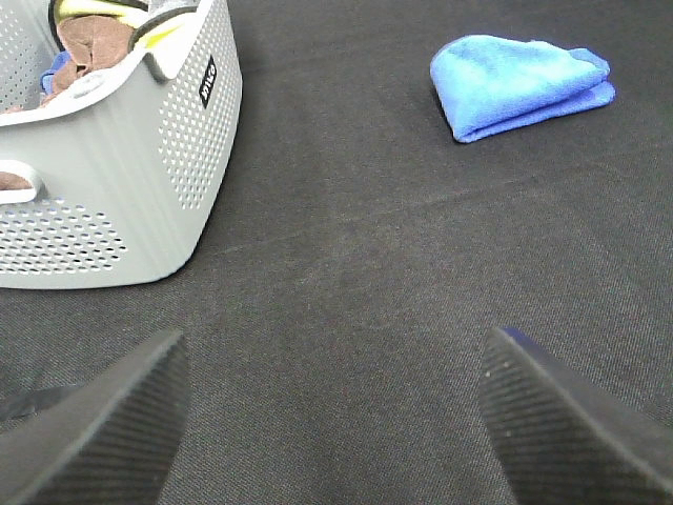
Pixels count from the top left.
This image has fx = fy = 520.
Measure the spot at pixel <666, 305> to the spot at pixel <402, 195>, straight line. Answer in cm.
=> 23.2 centimetres
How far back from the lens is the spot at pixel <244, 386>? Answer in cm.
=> 38.4 centimetres
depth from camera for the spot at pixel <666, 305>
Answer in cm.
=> 40.3 centimetres
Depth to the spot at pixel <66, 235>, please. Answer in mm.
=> 393 millimetres
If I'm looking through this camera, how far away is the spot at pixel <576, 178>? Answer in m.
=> 0.497 metres
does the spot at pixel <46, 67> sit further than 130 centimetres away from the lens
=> No
